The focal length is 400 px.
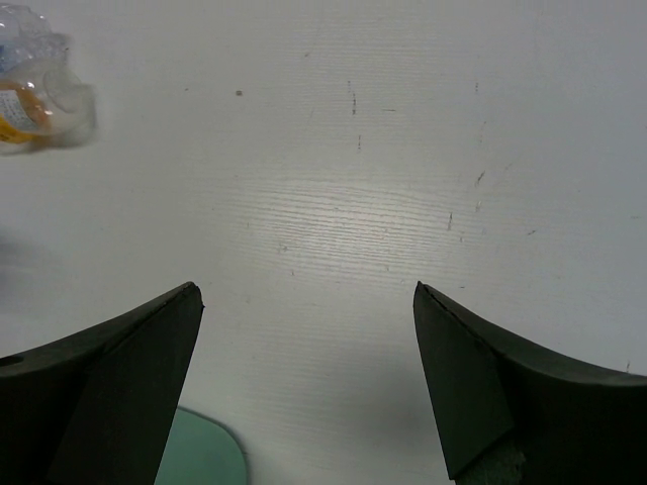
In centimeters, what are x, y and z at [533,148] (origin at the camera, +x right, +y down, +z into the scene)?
(17.2, -8.3, 32.3)

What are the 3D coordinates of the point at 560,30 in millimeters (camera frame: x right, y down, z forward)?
(199, -183, 329)

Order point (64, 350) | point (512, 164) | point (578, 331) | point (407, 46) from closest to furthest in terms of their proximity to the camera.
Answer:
point (64, 350)
point (578, 331)
point (512, 164)
point (407, 46)

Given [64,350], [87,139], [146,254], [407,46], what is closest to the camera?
[64,350]

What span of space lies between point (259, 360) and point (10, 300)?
272 mm

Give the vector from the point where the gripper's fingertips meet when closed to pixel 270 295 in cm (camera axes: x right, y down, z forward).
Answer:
(-4.1, 2.5, 20.0)

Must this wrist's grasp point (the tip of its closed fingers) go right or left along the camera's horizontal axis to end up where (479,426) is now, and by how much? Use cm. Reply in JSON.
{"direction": "right", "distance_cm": 4.2}

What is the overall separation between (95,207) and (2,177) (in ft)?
0.400

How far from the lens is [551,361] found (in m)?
0.079

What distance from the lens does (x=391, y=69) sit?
352 mm

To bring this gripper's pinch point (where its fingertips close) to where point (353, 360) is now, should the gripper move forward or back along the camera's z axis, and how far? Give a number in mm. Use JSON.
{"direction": "forward", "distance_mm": 181}

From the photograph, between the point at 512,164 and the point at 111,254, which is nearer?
the point at 512,164

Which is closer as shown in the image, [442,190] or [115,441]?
[115,441]

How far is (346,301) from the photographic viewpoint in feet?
1.106

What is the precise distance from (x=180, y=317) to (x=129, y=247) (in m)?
0.292

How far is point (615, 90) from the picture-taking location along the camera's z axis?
1.039ft

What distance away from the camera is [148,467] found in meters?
0.104

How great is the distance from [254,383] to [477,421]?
28.1 cm

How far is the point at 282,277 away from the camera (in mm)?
350

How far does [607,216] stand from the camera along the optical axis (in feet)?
1.010

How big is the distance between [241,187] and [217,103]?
88 millimetres

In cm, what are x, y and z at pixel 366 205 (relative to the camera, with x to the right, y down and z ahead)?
(3.7, -3.7, 34.3)

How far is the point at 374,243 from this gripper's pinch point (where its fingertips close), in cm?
19.6

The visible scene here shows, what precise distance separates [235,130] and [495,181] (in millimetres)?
237

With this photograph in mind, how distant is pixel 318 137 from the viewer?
0.357m

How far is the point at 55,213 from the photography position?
40.0cm

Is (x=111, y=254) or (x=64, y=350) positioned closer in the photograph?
(x=64, y=350)
